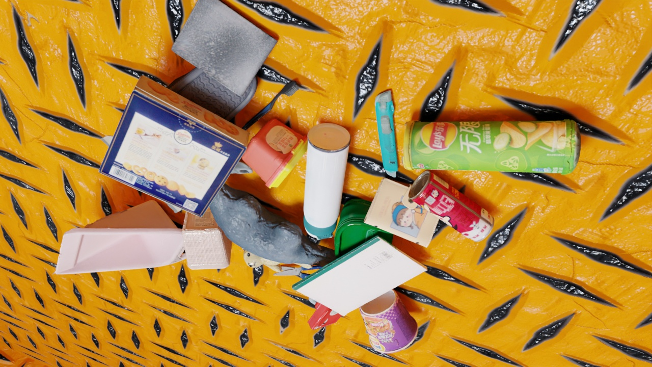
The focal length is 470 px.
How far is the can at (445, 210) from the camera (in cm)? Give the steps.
Edges: (413, 181), (489, 233)
Real size parallel to the image plane ~ 14.5 cm
Size in the image = sqrt((489 - 413)**2 + (233 - 181)**2) = 92 px
Depth = focal length * real size / size in the image = 470 * 14.5 / 92 = 74.1 cm
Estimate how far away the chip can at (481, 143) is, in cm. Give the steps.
Edges: (403, 147), (580, 147)
Real size parallel to the image plane ~ 23.9 cm
Size in the image = 580 - 403 = 177 px
Depth = focal length * real size / size in the image = 470 * 23.9 / 177 = 63.5 cm
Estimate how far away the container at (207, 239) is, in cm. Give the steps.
Edges: (207, 209), (207, 269)
Real size parallel to the image plane ~ 12.6 cm
Size in the image = 269 - 209 = 60 px
Depth = focal length * real size / size in the image = 470 * 12.6 / 60 = 98.7 cm
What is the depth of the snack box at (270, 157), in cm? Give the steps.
Edges: (292, 129), (257, 174)
Real size parallel to the image plane ~ 9.2 cm
Size in the image = sqrt((292 - 257)**2 + (174 - 129)**2) = 57 px
Depth = focal length * real size / size in the image = 470 * 9.2 / 57 = 75.9 cm
